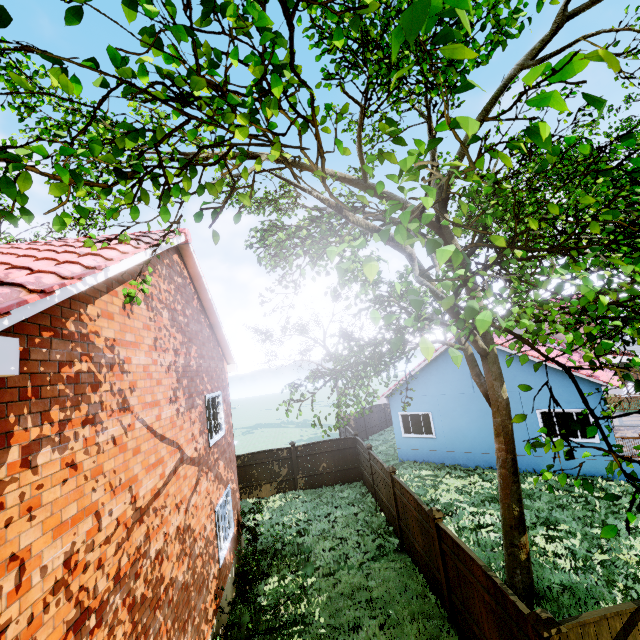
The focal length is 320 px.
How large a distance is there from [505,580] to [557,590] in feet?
4.82

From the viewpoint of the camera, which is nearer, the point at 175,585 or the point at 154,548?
the point at 154,548

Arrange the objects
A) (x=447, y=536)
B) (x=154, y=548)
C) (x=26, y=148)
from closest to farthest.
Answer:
(x=26, y=148)
(x=154, y=548)
(x=447, y=536)

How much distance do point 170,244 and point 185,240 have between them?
5.76 feet

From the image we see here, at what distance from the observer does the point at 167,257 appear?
7.29 metres

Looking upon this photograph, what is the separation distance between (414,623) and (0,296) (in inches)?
382

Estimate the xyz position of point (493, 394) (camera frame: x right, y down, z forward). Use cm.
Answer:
(437, 188, 805)

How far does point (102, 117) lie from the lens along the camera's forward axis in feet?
24.9

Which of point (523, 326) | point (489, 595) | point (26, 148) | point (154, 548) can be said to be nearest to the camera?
point (26, 148)

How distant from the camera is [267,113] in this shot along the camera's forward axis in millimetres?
2432

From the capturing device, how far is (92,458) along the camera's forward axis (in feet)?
12.6

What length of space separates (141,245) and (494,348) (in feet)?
27.1

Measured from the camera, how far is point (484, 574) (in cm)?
561

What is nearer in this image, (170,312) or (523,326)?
(523,326)

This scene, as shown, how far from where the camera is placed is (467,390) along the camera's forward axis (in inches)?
660

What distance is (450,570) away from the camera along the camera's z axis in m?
7.02

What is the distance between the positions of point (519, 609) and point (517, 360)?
1274 cm

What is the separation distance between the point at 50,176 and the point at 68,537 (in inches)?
137

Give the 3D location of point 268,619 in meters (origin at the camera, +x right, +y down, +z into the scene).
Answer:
(-1.23, 7.13, 7.62)

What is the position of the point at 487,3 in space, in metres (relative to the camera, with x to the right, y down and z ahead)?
(2.20, -4.15, 4.20)

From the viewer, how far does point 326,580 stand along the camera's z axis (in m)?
9.19

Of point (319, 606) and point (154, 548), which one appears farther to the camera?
point (319, 606)

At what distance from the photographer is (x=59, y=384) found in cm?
344
